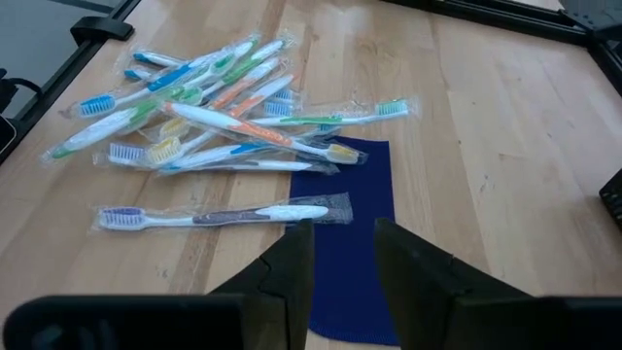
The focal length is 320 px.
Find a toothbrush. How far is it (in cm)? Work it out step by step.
Location: (121, 218)
Edge pixels: (98, 219), (322, 216)
Size in the image = √((322 − 98)² + (219 − 216)²) = 224 px
Real size ≈ 17.2 cm
Depth = focal length × real size ÷ size in the image = 320 × 17.2 ÷ 224 = 24.6 cm
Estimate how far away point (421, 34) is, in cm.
48.7
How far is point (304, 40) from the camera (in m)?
0.423
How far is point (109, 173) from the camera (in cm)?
26.3
